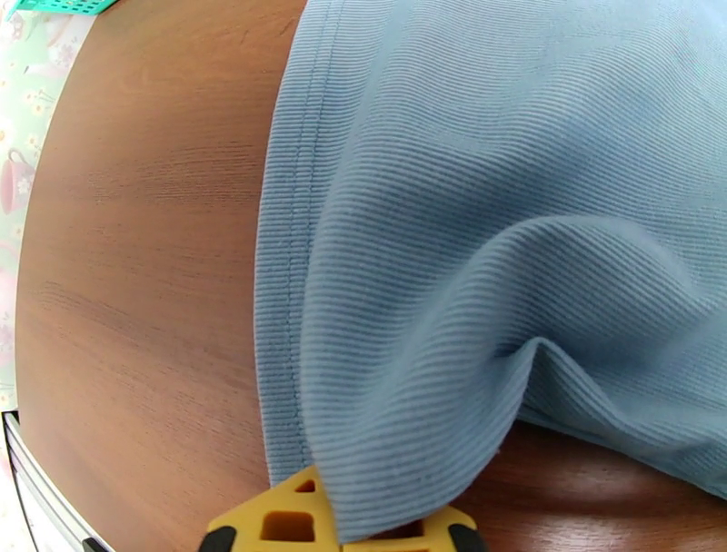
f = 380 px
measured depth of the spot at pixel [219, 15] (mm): 150
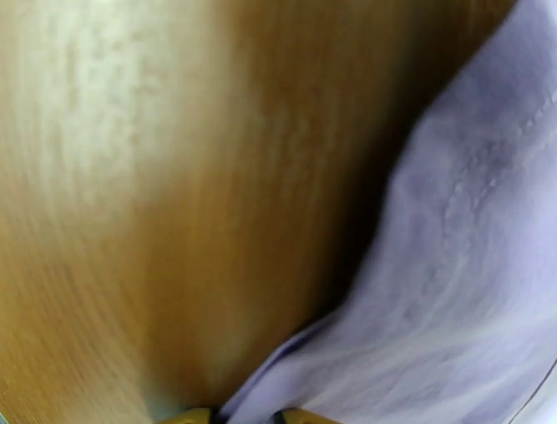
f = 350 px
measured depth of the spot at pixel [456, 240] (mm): 68
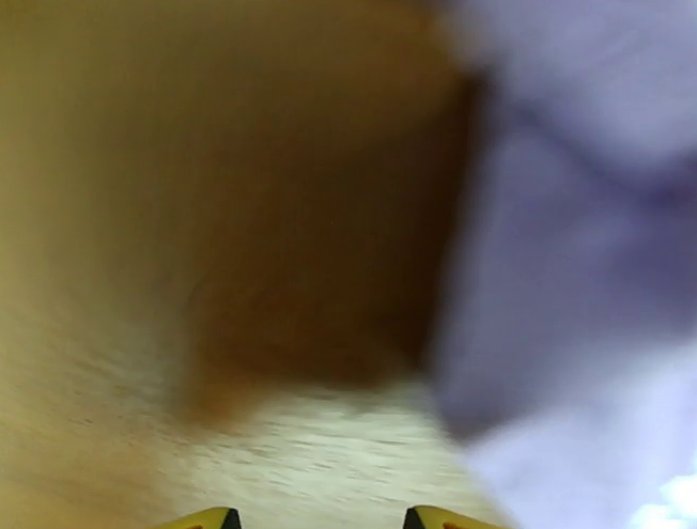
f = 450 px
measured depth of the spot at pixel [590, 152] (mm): 108
